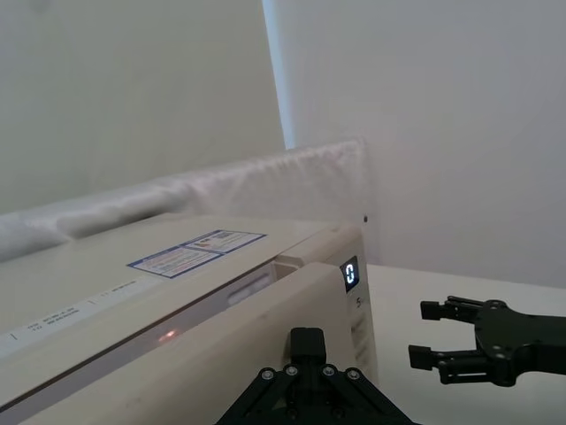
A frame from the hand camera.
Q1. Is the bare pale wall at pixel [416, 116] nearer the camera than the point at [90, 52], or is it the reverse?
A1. point at [90, 52]

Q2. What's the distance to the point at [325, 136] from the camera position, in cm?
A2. 92.0

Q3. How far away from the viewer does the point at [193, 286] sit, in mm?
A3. 203

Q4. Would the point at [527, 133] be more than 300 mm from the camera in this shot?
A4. Yes.

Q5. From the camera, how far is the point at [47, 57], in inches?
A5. 18.5

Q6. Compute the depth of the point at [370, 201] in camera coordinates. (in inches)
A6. 35.9

